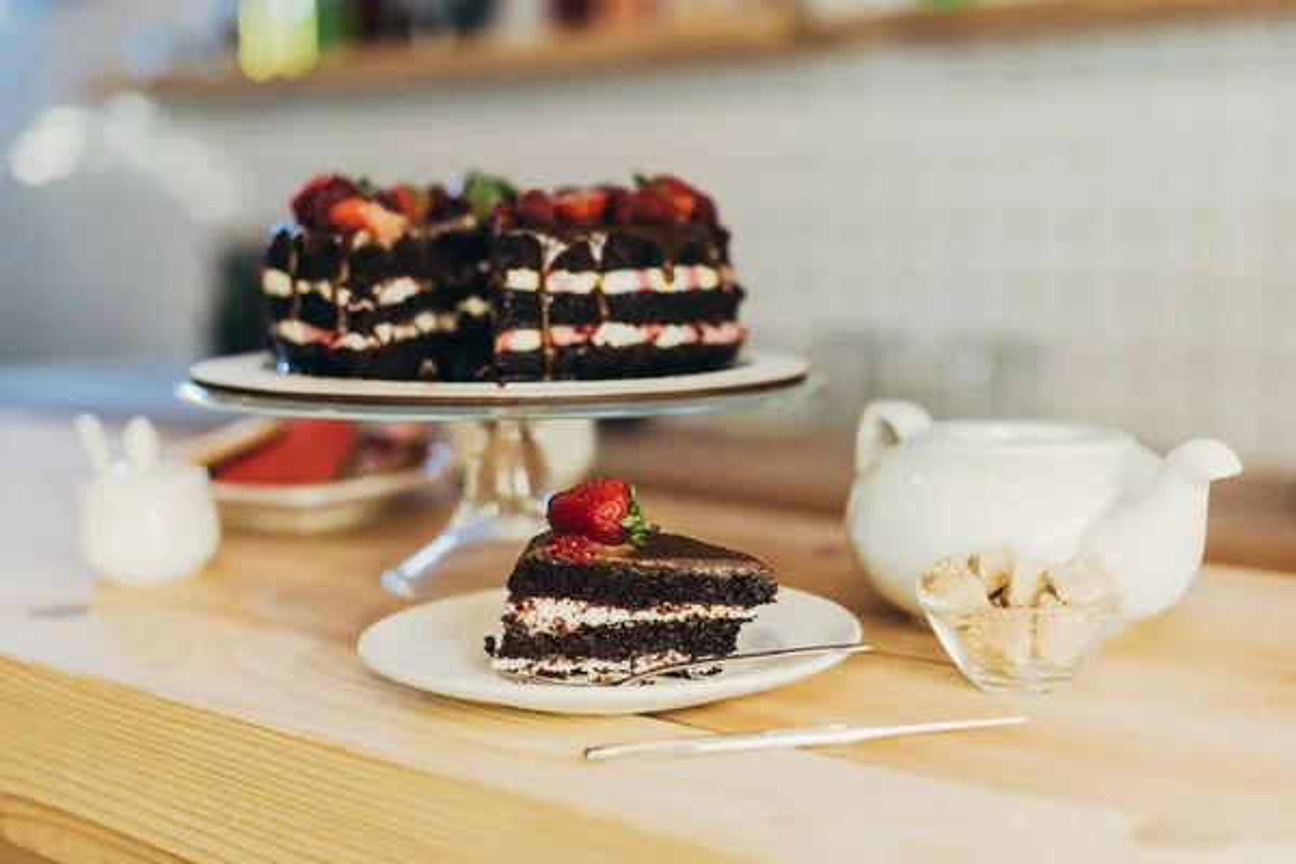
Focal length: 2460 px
closest to cam between the cake stand seen at (502, 420) and the glass bowl seen at (1020, 640)? Answer in a sentence. -> Between the cake stand seen at (502, 420) and the glass bowl seen at (1020, 640), the one closer to the camera is the glass bowl.
closest to cam between the white teapot seen at (1029, 502) and the whole cake with strawberries seen at (500, 281)? Answer in a sentence. -> Between the white teapot seen at (1029, 502) and the whole cake with strawberries seen at (500, 281), the one closer to the camera is the white teapot.
how long the cake stand seen at (502, 420) in real life
Answer in a sentence. -> Measured end to end, the cake stand seen at (502, 420) is approximately 306 mm.
what length is the whole cake with strawberries seen at (500, 281)
Answer in a sentence. -> The overall length of the whole cake with strawberries seen at (500, 281) works out to 253 mm.
how long is the thing, the white teapot seen at (1029, 502)
Answer in a sentence. -> In the real world, the longest dimension of the white teapot seen at (1029, 502) is about 154 mm.
